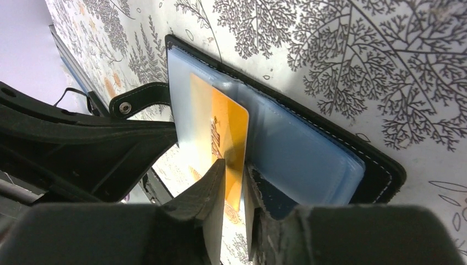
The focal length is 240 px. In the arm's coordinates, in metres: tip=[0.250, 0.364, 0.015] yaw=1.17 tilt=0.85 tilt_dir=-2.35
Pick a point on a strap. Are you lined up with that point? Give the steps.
Strap: pixel (151, 94)
Where the gripper would land, going straight down: (234, 164)
Offset right in the picture ≈ -0.093 m
Offset up in the picture ≈ 0.020 m
Picture right, in the arm's axes = (cos(yaw), sin(yaw)) = (cos(1.17), sin(1.17)) = (0.390, 0.921)
Picture up, in the arm's axes = (-sin(yaw), cos(yaw)) = (-0.921, 0.390)
Move = offset right × picture right + offset up × picture up = -0.093 × (0.390, 0.921) + 0.020 × (-0.921, 0.390) = (-0.055, -0.078) m
Target = tip + move = (0.250, 0.364) + (-0.055, -0.078) = (0.195, 0.286) m
Distance to move = √((-0.055)² + (-0.078)²) = 0.095 m
Lined up (within 0.02 m)? 0.095 ≥ 0.02, so no
